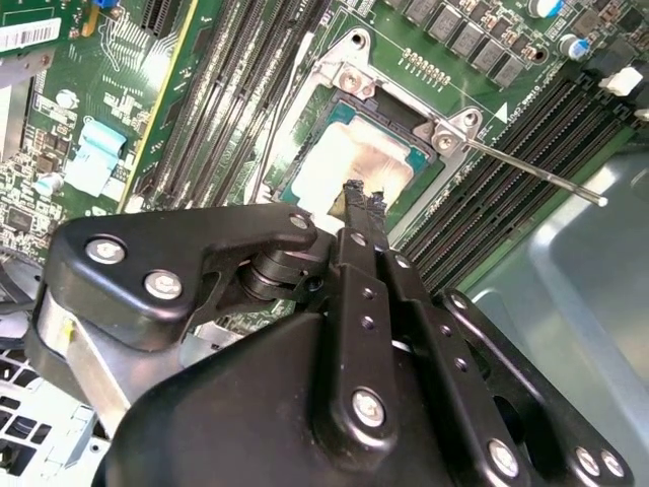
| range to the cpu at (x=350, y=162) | 17 cm. |
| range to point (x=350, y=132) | 16 cm. |
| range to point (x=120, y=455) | 5 cm. |
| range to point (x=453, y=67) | 15 cm. |
